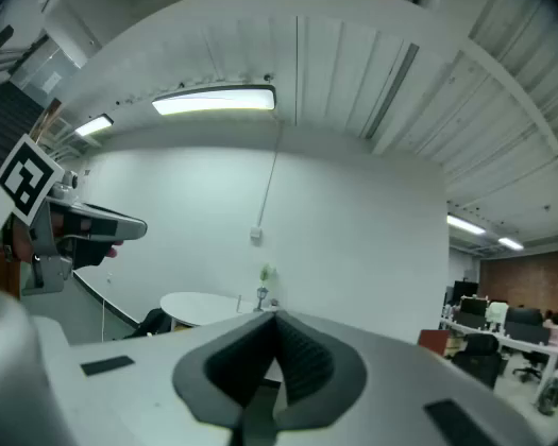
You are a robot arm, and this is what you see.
What's the depth to the spot at (378, 294)?
Its depth is about 1.178 metres.
Find the distance between the spot at (418, 292) and the camera.
It's about 1.146 metres away.
whether the spot at (218, 311) is farther from the viewer than the spot at (335, 241)
Write 1 for yes and 0 for no.
0
Checking: how far is the spot at (251, 105) from my camera right now?
1.124 metres.
How much distance separates the camera from the spot at (392, 261)?
It's 1.242 metres away.
Need depth of the spot at (416, 309) from the camera.
About 1.106 metres.
What distance separates the spot at (418, 292) from the spot at (335, 241)?
Looks like 0.967 metres.
How far would I have to move to get from the spot at (416, 309) to the spot at (251, 105) in a straight line?
Estimated: 2.284 metres.
